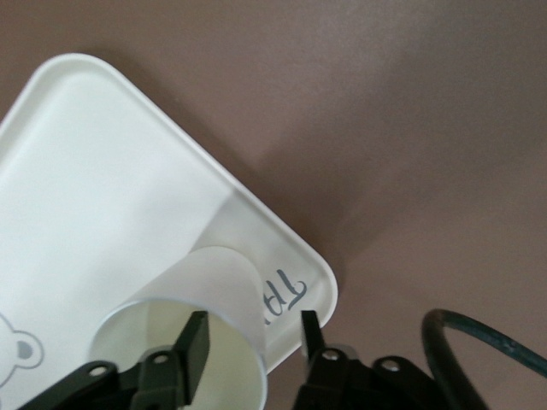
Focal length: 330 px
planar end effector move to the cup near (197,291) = 2.3 cm left, 2.5 cm up
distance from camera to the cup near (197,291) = 14.2 cm
